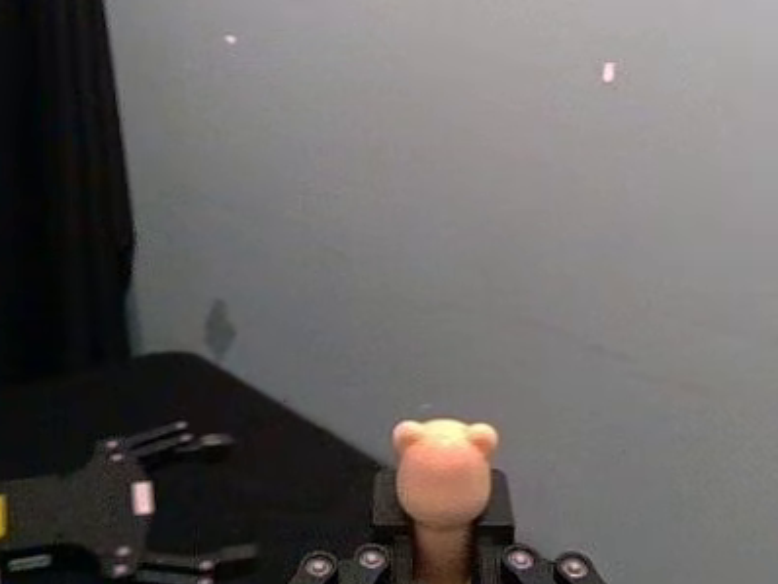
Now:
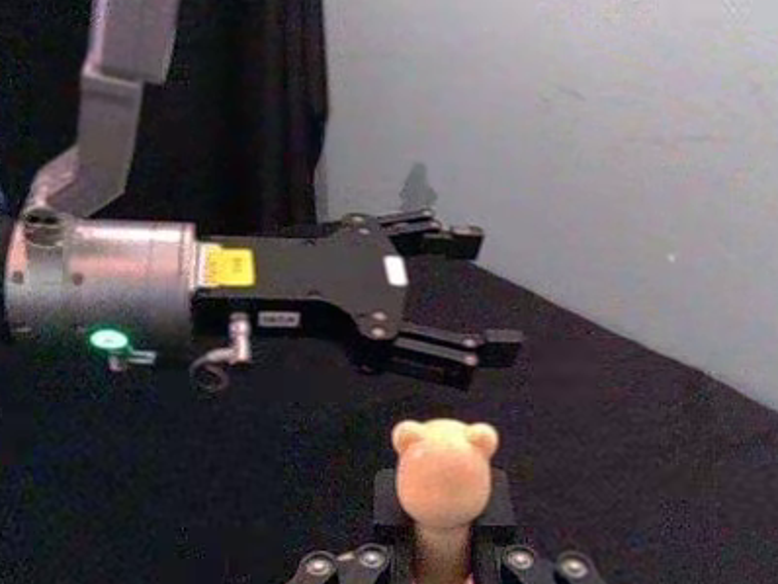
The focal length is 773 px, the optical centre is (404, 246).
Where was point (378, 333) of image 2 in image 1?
[120, 570]
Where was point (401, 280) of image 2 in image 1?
[147, 505]
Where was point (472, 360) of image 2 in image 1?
[206, 583]
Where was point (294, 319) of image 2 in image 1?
[45, 560]
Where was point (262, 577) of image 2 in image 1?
out of view
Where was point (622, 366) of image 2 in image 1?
hidden
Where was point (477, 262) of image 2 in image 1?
[277, 397]
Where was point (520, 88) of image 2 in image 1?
[301, 244]
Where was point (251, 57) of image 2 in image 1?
[52, 194]
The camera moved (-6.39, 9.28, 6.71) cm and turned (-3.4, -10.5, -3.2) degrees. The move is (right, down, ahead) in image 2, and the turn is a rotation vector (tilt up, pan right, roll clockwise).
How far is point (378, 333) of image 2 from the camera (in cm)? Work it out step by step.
Match in image 1: (120, 570)
Lens distortion: small
Corrected for the turn = (120, 570) rotated by (3.4, 10.5, 3.2) degrees = (262, 492)
Shift in y = 492 − 333 = 159 px
Pixels from centre = 492 − 246 = 246 px
Depth = (focal length × move down − pixels from centre × move ahead) ÷ shift = (773 × 9.28 − 246 × 6.71) ÷ 159 = (7173.44 − 1650.66) ÷ 159 = 5522.78 ÷ 159 = 34.7 cm
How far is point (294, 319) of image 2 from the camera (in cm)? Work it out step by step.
Match in image 1: (45, 560)
Lens distortion: small
Corrected for the turn = (45, 560) rotated by (3.4, 10.5, 3.2) degrees = (197, 475)
Shift in y = 475 − 319 = 156 px
Pixels from centre = 475 − 246 = 229 px
Depth = (focal length × move down − pixels from centre × move ahead) ÷ shift = (773 × 9.28 − 229 × 6.71) ÷ 156 = (7173.44 − 1536.59) ÷ 156 = 5636.85 ÷ 156 = 36.1 cm
